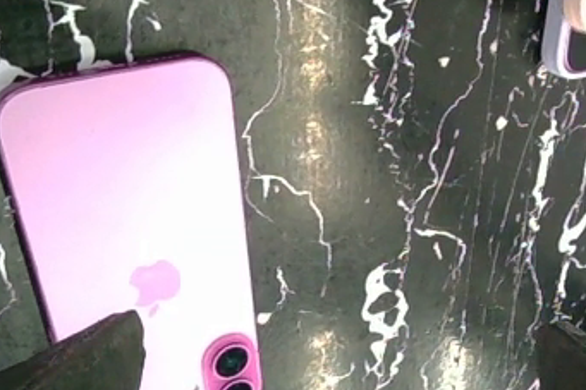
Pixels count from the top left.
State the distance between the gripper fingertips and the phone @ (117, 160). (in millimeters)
I'd put it at 100 millimeters.
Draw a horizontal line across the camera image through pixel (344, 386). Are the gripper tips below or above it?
In the camera image, the gripper tips are above pixel (344, 386).
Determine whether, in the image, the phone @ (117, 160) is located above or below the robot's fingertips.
In the image, the phone @ (117, 160) is above the robot's fingertips.
